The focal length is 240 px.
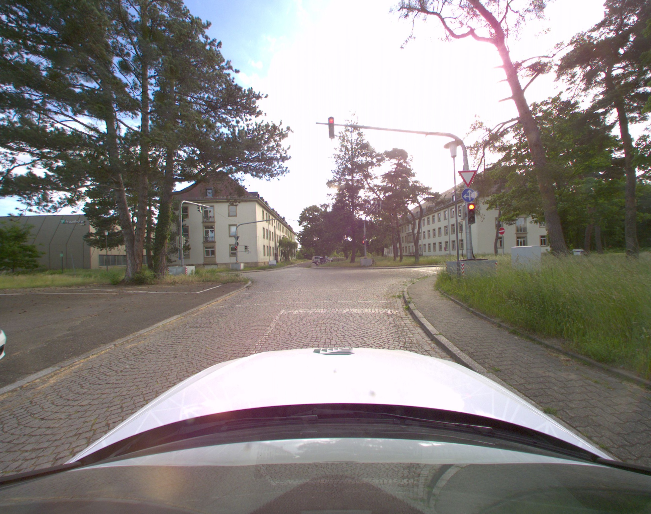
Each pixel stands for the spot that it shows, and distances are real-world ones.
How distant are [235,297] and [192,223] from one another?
38560mm

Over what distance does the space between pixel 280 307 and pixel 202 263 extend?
133 ft

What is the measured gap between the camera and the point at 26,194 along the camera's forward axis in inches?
367

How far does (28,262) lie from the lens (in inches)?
1181

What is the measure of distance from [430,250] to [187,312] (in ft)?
213

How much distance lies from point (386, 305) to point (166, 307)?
24.2 feet

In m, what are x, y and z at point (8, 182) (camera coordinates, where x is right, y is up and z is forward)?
(-12.29, 2.75, 9.30)

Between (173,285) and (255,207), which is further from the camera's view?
(255,207)

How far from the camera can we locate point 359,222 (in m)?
35.4

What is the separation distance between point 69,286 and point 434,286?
20.5m

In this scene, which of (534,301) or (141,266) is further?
(141,266)

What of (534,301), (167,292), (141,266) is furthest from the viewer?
(141,266)

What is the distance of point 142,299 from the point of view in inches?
378

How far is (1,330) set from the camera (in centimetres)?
367

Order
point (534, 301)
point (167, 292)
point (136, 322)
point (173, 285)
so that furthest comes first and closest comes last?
point (173, 285) > point (167, 292) > point (136, 322) > point (534, 301)

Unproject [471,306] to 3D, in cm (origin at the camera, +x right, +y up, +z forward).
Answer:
(357, -128, 614)

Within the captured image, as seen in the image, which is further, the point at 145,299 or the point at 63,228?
the point at 63,228

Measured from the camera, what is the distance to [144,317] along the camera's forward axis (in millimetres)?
6813

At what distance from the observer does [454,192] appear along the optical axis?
29.1 ft

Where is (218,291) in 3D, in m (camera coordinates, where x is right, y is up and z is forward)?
(-5.52, -1.75, 12.04)

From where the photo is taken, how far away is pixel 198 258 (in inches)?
1675

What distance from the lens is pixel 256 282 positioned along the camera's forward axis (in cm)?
1644

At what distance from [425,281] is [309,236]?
43031mm
